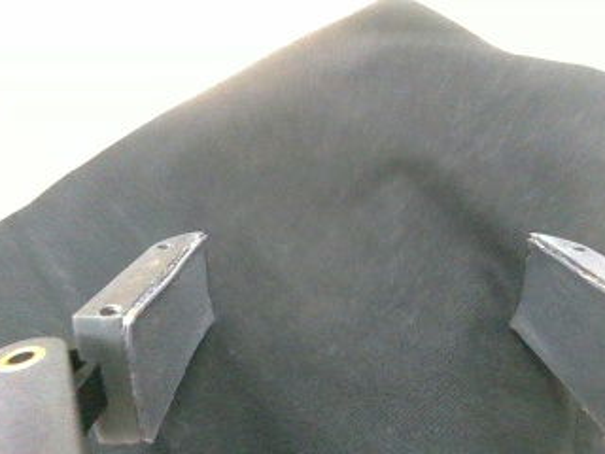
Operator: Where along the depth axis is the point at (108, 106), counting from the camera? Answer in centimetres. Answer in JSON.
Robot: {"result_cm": 19.0}
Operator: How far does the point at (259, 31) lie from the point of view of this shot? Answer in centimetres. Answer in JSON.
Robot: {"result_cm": 20.6}
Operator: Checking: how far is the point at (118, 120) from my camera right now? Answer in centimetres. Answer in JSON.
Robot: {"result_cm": 18.5}
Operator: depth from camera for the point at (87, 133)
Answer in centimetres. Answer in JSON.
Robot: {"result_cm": 18.3}
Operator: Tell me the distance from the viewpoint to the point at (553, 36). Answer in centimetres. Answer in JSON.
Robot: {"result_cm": 17.9}
